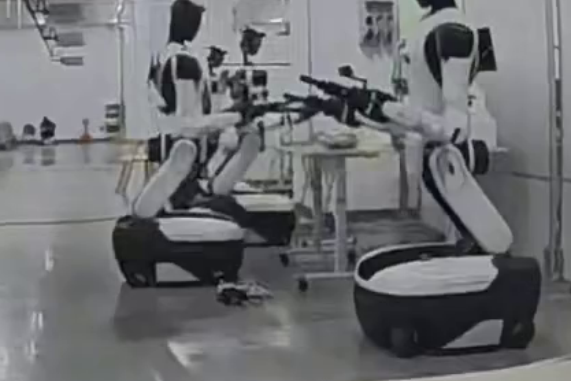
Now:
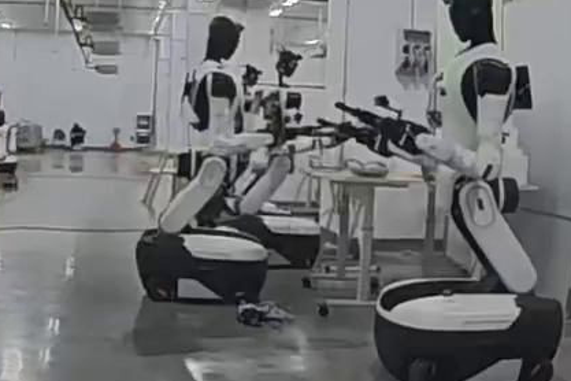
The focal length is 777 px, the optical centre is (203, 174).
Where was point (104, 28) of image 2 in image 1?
[67, 19]
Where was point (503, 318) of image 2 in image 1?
[481, 279]
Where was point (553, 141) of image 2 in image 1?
[521, 103]
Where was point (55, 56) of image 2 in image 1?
[19, 51]
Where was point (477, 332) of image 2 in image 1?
[456, 295]
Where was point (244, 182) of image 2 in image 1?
[215, 163]
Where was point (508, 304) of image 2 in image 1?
[485, 266]
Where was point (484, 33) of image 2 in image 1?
out of view
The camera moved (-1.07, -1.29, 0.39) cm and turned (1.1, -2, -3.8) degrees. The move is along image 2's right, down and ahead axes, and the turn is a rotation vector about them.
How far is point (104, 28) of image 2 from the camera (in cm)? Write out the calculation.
In image 1: (67, 19)
Lens distortion: small
Without the rotation = (67, 19) rotated by (-1.1, 2, 3.8) degrees = (105, 28)
Shift in x = 105 - 104 = 1 px, too small to triangulate
Depth ≈ 849.8 cm
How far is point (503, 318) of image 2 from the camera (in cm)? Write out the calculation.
In image 1: (481, 279)
Lens distortion: too large to triangulate
Depth ≈ 271.0 cm
